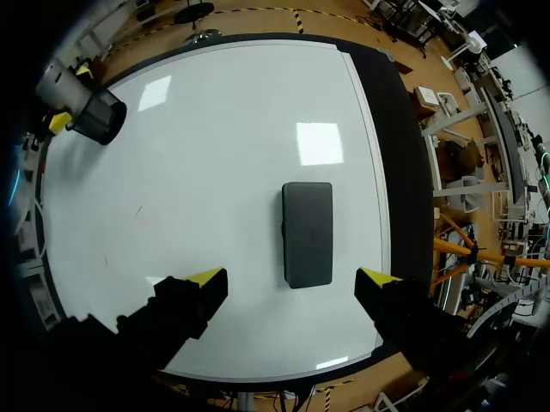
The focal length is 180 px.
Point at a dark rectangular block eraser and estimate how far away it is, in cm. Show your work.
Location: (306, 201)
Edge pixels: (307, 183), (307, 287)
Span in the image = 287 - 183 = 104 px
True span ~ 10.7 cm
Distance = focal length * true span / span in the image = 180 * 10.7 / 104 = 18.5 cm
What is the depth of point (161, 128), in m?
0.19
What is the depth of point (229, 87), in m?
0.20
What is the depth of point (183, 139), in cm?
19.6
